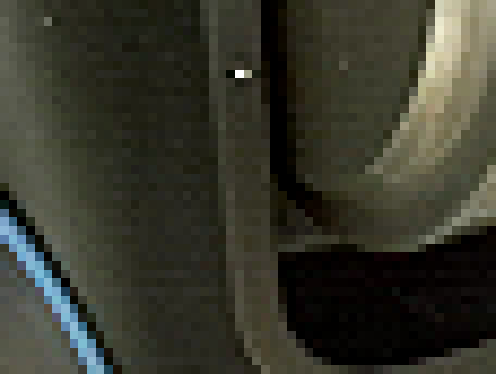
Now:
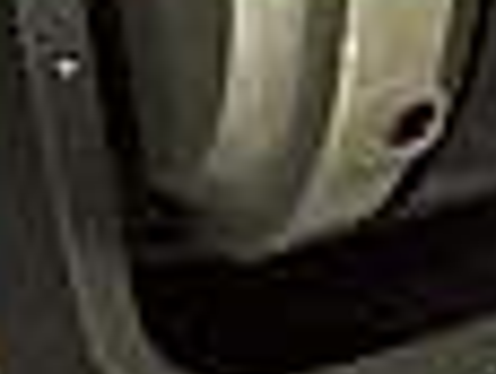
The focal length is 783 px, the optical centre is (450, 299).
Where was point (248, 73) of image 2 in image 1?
[436, 84]
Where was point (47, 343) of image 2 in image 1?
[191, 325]
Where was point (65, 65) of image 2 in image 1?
[240, 72]
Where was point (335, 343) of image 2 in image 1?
[438, 333]
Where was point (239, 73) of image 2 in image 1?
[428, 84]
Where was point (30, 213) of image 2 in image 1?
[193, 204]
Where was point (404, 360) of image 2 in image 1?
out of view
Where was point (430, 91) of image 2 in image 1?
out of view
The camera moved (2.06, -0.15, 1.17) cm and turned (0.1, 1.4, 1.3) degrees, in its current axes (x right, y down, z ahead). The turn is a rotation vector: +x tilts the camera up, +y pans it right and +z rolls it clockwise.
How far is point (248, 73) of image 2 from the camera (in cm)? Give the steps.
In image 1: (436, 84)
Lens distortion: small
Corrected for the turn = (436, 84) rotated by (-0.1, -1.4, -1.3) degrees = (412, 86)
Parallax in x = 412 - 248 = 164 px
Pixels from centre = 412 - 450 = -38 px
Depth = (focal length × move right - pixels from centre × move ahead) / parallax = (783 × 2.06 - (-38) × 1.17) / 164 = (1612.98 - (-44.46)) / 164 = 1657.44 / 164 = 10.1 cm
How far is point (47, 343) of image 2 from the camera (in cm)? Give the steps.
In image 1: (191, 325)
Lens distortion: small
Corrected for the turn = (191, 325) rotated by (-0.1, -1.4, -1.3) degrees = (170, 333)
Parallax in x = 170 - 47 = 123 px
Pixels from centre = 170 - 450 = -280 px
Depth = (focal length × move right - pixels from centre × move ahead) / parallax = (783 × 2.06 - (-280) × 1.17) / 123 = (1612.98 - (-327.6)) / 123 = 1940.58 / 123 = 15.8 cm
